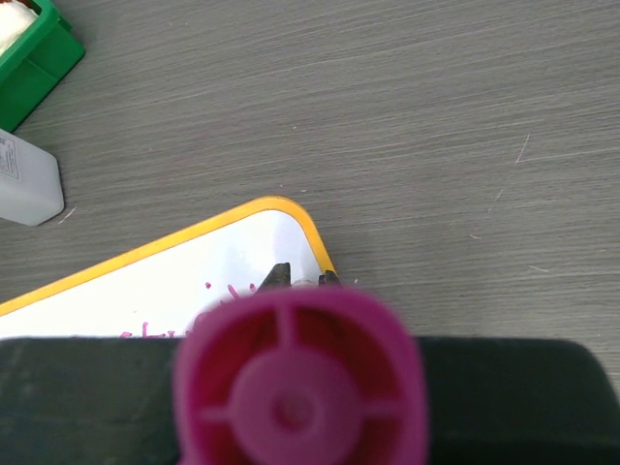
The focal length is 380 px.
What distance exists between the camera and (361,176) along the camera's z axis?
0.317m

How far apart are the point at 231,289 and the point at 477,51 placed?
0.290 meters

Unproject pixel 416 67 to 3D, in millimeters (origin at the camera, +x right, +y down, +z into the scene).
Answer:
(92, -144, 330)

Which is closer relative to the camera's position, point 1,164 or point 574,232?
point 574,232

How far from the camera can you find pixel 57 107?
43.4 cm

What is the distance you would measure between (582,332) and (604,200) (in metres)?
0.095

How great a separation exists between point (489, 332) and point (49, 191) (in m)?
0.417

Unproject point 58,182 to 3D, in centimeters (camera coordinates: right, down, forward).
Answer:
(-26.5, -5.2, 39.4)

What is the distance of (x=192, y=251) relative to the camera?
0.580 feet

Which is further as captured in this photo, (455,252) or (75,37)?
(75,37)

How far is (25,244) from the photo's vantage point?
1.289 ft

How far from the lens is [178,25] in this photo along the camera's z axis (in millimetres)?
418

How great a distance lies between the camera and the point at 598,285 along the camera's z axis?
253 mm

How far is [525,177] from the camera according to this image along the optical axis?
0.283 metres

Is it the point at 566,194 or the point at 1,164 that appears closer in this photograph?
the point at 566,194

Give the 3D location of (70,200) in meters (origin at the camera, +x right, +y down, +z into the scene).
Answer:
(-0.252, -0.033, 0.393)

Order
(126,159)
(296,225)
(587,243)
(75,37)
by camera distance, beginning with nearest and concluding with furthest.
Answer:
(296,225) → (587,243) → (126,159) → (75,37)

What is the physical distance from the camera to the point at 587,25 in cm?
30.1

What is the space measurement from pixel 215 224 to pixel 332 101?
214 millimetres

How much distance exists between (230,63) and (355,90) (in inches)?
5.42

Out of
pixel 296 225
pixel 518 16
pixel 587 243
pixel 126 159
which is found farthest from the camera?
pixel 126 159

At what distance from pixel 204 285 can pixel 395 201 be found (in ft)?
0.581

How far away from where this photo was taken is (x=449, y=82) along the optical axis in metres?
0.318
